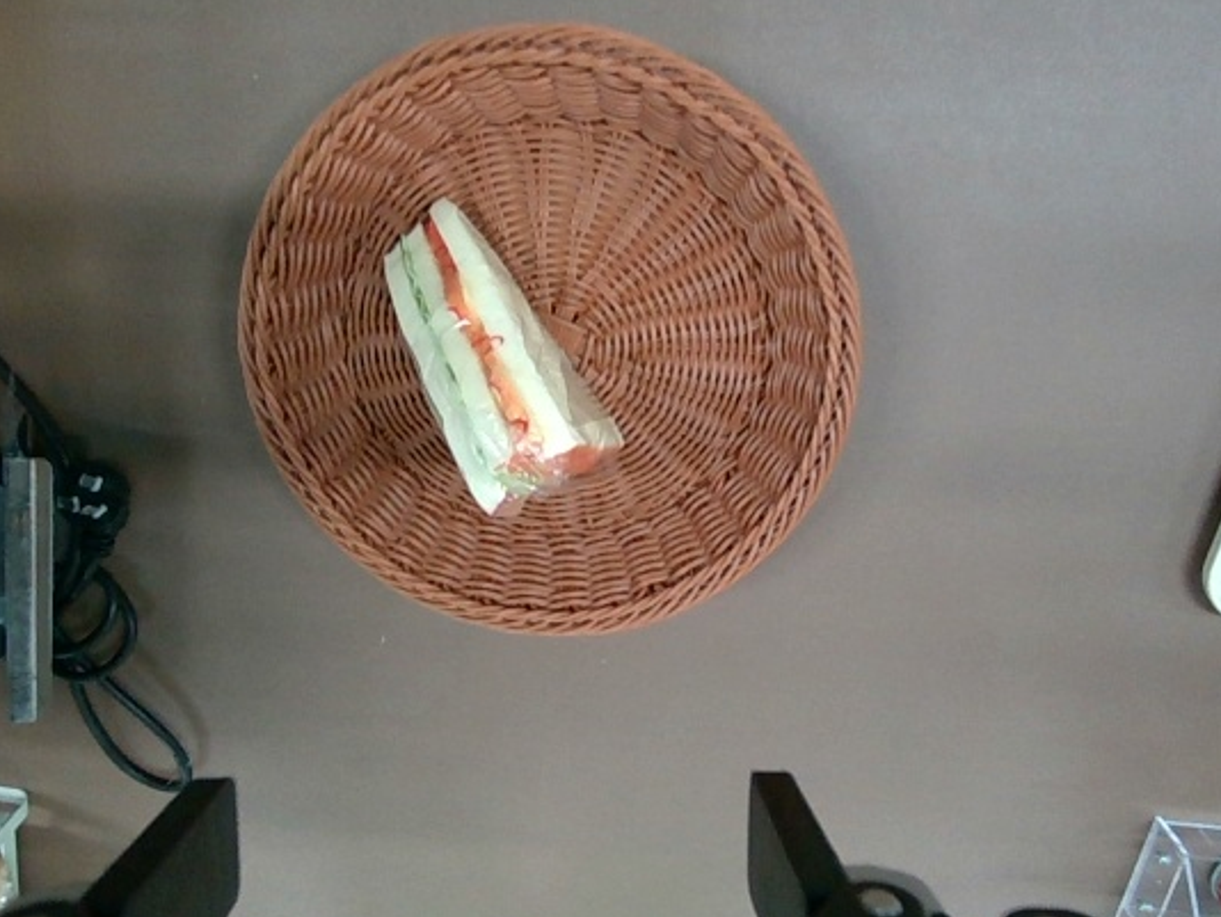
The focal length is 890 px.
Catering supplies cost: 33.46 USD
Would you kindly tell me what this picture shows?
The picture shows a round brown wicker basket holding a wrapped sandwich, with black cables to the left and dark gripper fingers at the bottom edge.
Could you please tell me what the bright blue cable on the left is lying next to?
The cable is black, not blue.
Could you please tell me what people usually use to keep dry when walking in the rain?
An umbrella or a raincoat.
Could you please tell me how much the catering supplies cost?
The catering supplies cost 33.46 USD.
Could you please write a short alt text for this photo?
A wrapped sandwich rests in a round woven basket on a plain grey-brown surface.
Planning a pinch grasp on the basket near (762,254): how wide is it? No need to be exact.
~0.30 m.
